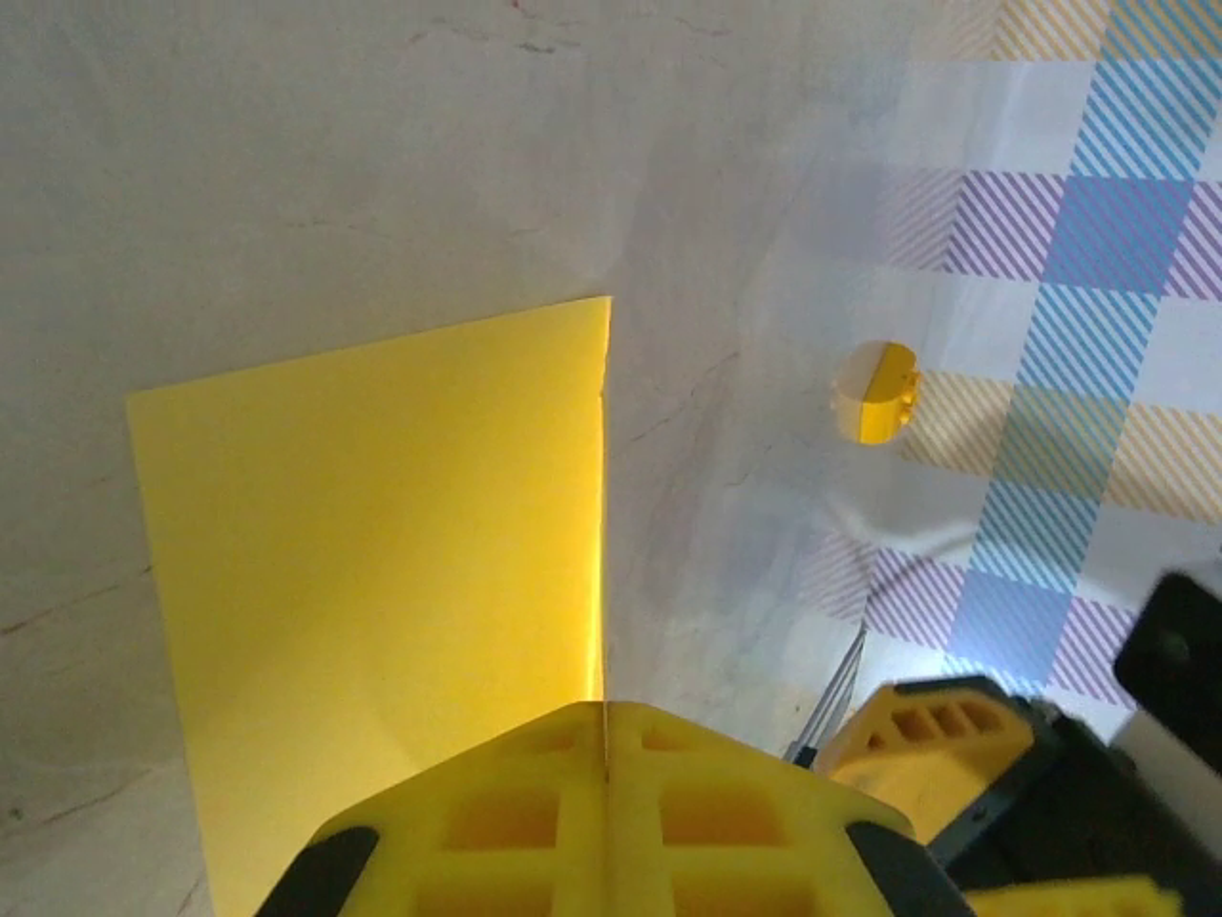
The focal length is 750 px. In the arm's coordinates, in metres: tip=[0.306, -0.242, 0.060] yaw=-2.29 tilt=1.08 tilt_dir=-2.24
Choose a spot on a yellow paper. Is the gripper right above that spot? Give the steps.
Yellow paper: pixel (375, 516)
Going straight down, the gripper lands at: (356, 645)
Error right in the image ≈ 0.006 m
Error up in the image ≈ 0.019 m
Image right, in the arm's axes = (cos(yaw), sin(yaw)) = (cos(-2.29), sin(-2.29)) = (-0.659, -0.752)
Image up, in the arm's axes = (-sin(yaw), cos(yaw)) = (0.752, -0.659)
Move = error right × image right + error up × image up = 0.006 × (-0.659, -0.752) + 0.019 × (0.752, -0.659) = (0.010, -0.017) m
Target = tip + move = (0.306, -0.242) + (0.010, -0.017) = (0.316, -0.259) m
Length of the move = √(0.010² + (-0.017)²) = 0.01972 m
Lined up (within 0.02 m)? 0.01972 < 0.02, so yes
